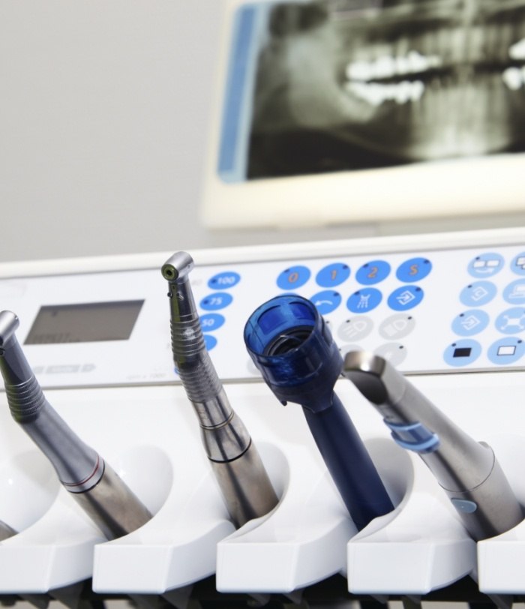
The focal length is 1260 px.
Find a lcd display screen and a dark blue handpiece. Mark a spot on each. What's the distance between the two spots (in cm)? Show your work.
Lcd display screen: at (85, 322), depth ~ 70.3 cm
Dark blue handpiece: at (312, 388), depth ~ 48.7 cm
Difference in the image plane ~ 12.1 cm
Depth difference = 70.3 - 48.7 = 21.6 cm
Straight-line distance = sqrt(difference in the image plane**2 + depth difference**2) = sqrt(12.1**2 + 21.6**2) = 24.8 cm
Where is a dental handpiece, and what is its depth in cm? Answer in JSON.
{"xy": [214, 405], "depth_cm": 52.5}
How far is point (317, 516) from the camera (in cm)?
55.4
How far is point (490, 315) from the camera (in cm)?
62.1
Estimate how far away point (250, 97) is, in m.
0.938
